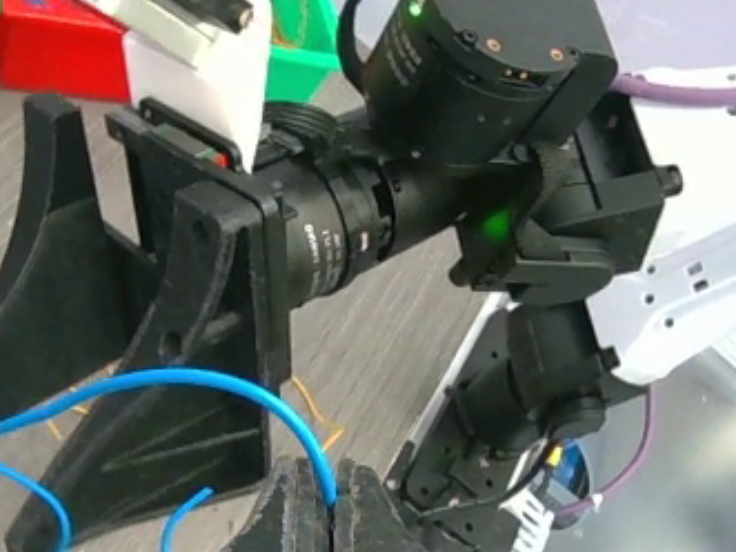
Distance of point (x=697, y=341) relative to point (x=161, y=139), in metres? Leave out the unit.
0.353
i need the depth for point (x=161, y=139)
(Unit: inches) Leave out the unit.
10.2
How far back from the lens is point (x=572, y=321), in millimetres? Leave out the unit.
529
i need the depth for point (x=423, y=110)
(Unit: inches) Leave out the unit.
10.9
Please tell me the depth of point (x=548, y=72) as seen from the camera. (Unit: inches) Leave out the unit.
10.3
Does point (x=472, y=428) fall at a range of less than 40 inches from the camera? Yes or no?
Yes
